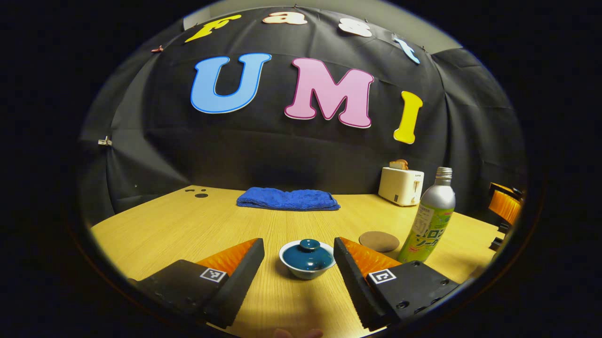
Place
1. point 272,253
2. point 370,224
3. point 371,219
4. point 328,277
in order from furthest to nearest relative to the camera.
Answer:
point 371,219 → point 370,224 → point 272,253 → point 328,277

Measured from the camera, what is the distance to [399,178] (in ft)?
1.846

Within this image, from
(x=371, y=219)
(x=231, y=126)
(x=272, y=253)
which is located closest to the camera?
(x=272, y=253)

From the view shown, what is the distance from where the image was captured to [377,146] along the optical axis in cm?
65.4

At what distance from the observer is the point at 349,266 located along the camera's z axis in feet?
0.295

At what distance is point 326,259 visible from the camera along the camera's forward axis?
0.157 meters

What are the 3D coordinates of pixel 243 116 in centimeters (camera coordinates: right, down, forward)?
(-23.7, -24.7, 52.4)

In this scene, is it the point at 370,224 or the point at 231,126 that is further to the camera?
the point at 231,126

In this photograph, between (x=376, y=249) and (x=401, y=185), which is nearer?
(x=376, y=249)

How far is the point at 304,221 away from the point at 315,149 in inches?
13.69

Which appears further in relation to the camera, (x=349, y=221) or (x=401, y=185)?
(x=401, y=185)

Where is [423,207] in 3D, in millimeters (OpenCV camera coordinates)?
(172, 57, 164)

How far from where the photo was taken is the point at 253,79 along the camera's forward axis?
472 millimetres

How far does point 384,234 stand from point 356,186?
16.85 inches

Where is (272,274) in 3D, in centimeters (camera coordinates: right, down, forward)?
(-4.7, 17.0, 17.0)

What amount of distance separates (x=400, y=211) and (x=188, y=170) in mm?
913

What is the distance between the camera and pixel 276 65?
1.557ft

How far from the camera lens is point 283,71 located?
0.490 m

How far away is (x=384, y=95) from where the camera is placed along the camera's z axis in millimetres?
581

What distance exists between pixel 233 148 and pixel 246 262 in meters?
0.561

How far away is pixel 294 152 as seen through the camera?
60.7cm

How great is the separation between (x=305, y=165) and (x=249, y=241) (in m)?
0.513

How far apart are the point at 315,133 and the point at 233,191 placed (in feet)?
1.479
